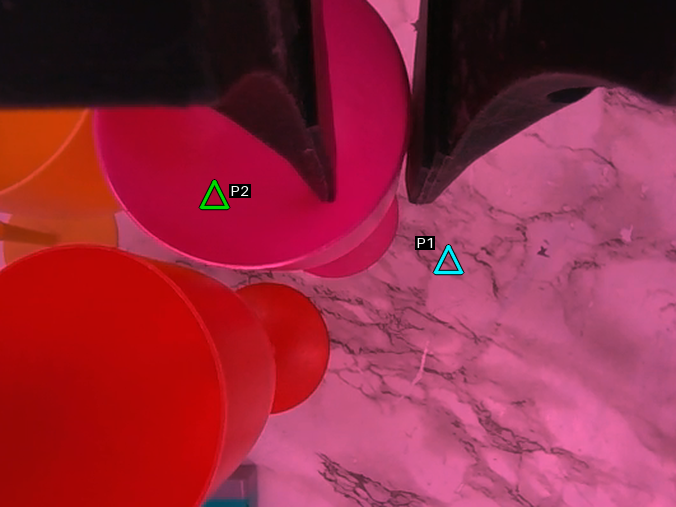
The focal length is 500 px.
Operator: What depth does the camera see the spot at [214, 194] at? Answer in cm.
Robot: 14.2 cm
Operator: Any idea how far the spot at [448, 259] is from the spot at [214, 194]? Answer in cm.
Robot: 17.3 cm
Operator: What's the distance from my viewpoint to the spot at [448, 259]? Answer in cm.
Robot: 28.3 cm
